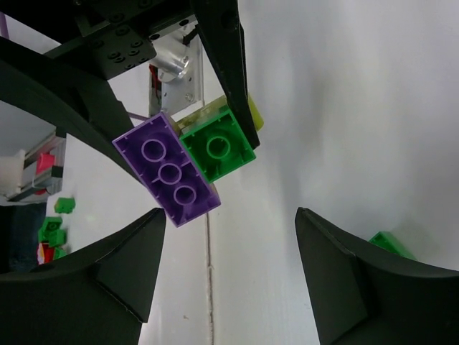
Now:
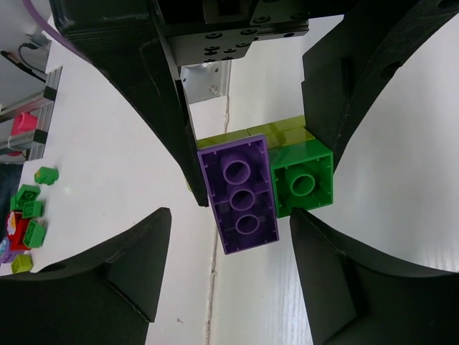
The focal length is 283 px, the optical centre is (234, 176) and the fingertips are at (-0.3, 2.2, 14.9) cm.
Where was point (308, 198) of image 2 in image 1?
[235, 161]
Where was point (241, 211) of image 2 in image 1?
[173, 184]
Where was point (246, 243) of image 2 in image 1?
[192, 212]
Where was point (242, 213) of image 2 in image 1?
[176, 186]
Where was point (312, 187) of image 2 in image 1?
[228, 148]
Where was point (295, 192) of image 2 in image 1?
[214, 156]
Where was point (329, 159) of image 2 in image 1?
[230, 117]
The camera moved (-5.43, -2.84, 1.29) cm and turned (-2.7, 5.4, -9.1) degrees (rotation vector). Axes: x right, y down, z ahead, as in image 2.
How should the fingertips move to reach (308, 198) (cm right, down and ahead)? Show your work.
Match in image 1: (235, 161)
Lens distortion: small
With the camera's turn undone = (235, 161) rotated by (2.7, -5.4, 9.1) degrees = (212, 146)
Parallax in x = 212 − 308 = -96 px
Pixels from centre = 212 − 234 = -22 px
Depth = (focal length × move right − pixels from centre × move ahead) ÷ parallax = (283 × (-5.43) − (-22) × 1.29) ÷ (-96) = (-1536.69 − (-28.38)) ÷ (-96) = -1508.31 ÷ (-96) = 15.7 cm
Right of the camera = (x − centre x) × depth ÷ focal length = (308 − 234) × 15.7 ÷ 283 = 4.1 cm
Down from the camera = (y − centre y) × depth ÷ focal length = (198 − 176) × 15.7 ÷ 283 = 1.2 cm
Offset = (right, down, depth) − fingertips = (4.1, 1.2, 15.7) − (-0.3, 2.2, 14.9) = (4.4, -1.0, 0.8) cm
Between the fingers? maybe
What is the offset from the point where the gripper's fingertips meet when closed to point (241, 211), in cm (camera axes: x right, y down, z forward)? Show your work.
Match in image 1: (173, 184)
Lens distortion: small
With the camera's turn undone = (173, 184) rotated by (2.7, -5.4, 9.1) degrees = (145, 159)
Parallax in x = 145 − 241 = -96 px
Pixels from centre = 145 − 234 = -89 px
Depth = (focal length × move right − pixels from centre × move ahead) ÷ parallax = (283 × (-5.43) − (-89) × 1.29) ÷ (-96) = (-1536.69 − (-114.81)) ÷ (-96) = -1421.88 ÷ (-96) = 14.8 cm
Right of the camera = (x − centre x) × depth ÷ focal length = (241 − 234) × 14.8 ÷ 283 = 0.4 cm
Down from the camera = (y − centre y) × depth ÷ focal length = (211 − 176) × 14.8 ÷ 283 = 1.8 cm
Offset = (right, down, depth) − fingertips = (0.4, 1.8, 14.8) − (-0.3, 2.2, 14.9) = (0.7, -0.4, -0.1) cm
Between the fingers? yes
